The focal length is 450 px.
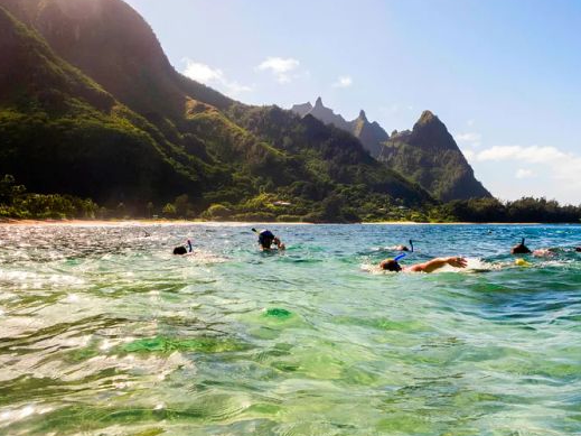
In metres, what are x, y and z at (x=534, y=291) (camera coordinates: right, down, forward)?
(7.01, 2.12, 12.64)

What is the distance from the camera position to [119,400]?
462 centimetres

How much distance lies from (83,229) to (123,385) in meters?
56.1

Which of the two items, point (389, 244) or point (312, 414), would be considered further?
point (389, 244)

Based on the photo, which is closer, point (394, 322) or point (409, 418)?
point (409, 418)

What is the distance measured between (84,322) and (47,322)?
0.68 m

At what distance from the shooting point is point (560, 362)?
631 centimetres

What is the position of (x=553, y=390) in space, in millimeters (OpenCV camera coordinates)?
(3124, 2048, 5194)

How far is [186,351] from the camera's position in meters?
6.47

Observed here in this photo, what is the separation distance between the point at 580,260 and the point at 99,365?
22.1 metres

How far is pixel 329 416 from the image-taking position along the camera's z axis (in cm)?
442

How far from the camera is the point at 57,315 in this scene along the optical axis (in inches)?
344

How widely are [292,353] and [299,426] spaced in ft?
8.30

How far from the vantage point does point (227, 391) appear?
16.4 feet

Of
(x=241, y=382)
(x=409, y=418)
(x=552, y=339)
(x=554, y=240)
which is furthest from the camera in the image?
(x=554, y=240)

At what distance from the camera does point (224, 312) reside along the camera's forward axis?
9.46 m

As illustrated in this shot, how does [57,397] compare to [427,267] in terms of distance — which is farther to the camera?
[427,267]

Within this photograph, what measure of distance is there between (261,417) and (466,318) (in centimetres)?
648

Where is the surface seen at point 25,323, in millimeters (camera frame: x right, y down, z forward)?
(-4659, 1858, 8159)

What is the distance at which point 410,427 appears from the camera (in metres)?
4.14

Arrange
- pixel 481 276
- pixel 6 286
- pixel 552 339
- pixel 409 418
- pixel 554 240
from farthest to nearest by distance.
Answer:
pixel 554 240, pixel 481 276, pixel 6 286, pixel 552 339, pixel 409 418

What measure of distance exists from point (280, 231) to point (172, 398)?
6553 centimetres

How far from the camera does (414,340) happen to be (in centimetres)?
760
